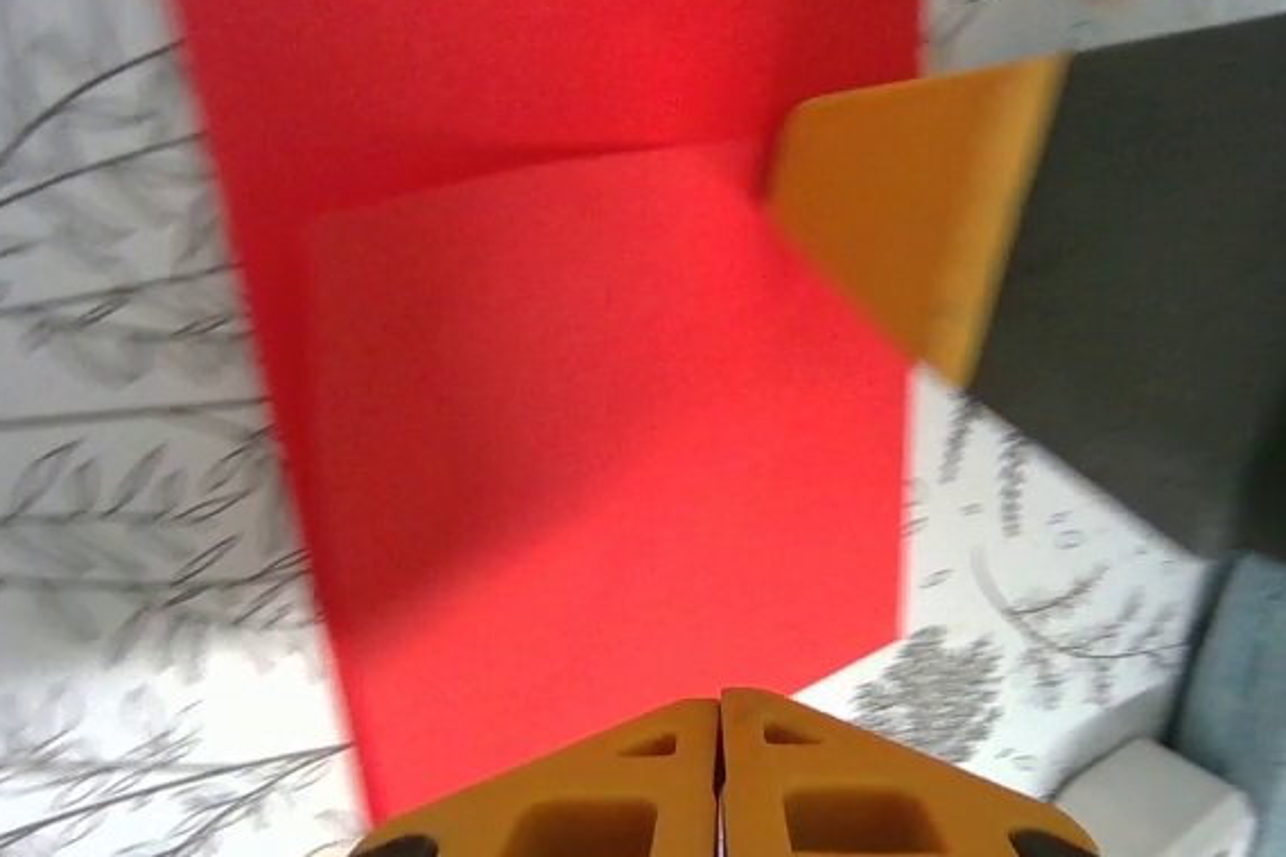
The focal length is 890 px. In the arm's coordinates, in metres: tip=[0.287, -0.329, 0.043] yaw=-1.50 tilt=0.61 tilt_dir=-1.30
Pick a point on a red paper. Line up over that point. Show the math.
Red paper: at (609, 433)
Where the gripper would land: (568, 591)
Offset right in the image ≈ 0.008 m
Offset up in the image ≈ 0.023 m
Image right, in the arm's axes = (cos(yaw), sin(yaw)) = (cos(-1.50), sin(-1.50)) = (0.071, -0.997)
Image up, in the arm's axes = (-sin(yaw), cos(yaw)) = (0.997, 0.071)
Move = offset right * image right + offset up * image up = 0.008 * (0.071, -0.997) + 0.023 * (0.997, 0.071) = (0.023, -0.006) m
Goal = tip + move = (0.287, -0.329) + (0.023, -0.006) = (0.310, -0.335) m
Distance to move = sqrt(0.023^2 + (-0.006)^2) = 0.024 m
Lined up before moving (within 0.02 m)? 0.024 >= 0.02, so no
